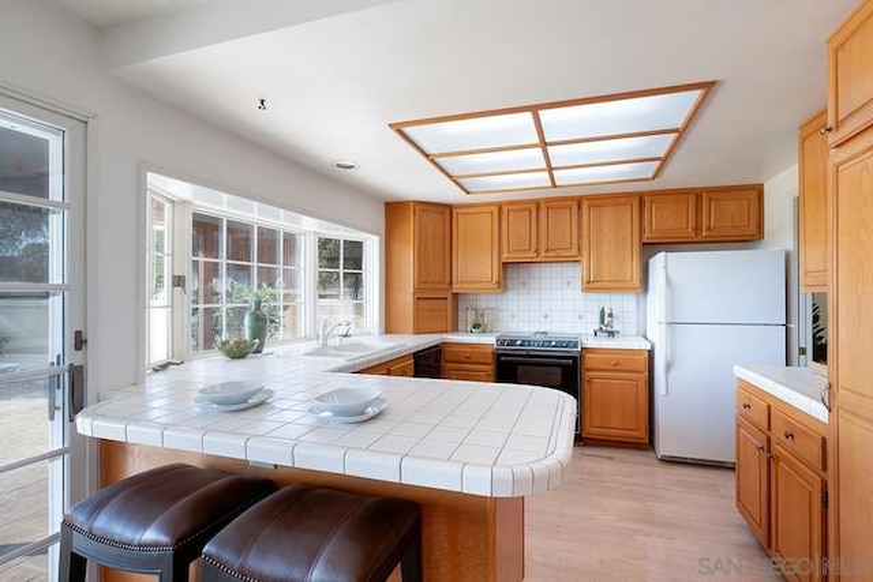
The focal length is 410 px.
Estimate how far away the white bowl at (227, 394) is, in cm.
139.7
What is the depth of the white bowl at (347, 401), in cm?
130.6
